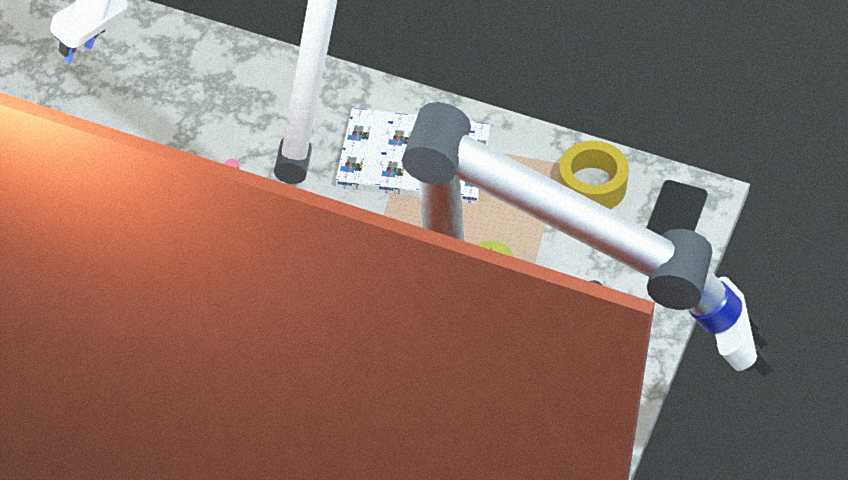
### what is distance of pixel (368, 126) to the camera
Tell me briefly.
Maybe 3.62 m.

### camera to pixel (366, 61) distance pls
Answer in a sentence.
I'd estimate 4.66 m.

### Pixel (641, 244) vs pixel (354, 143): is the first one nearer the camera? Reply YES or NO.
YES.

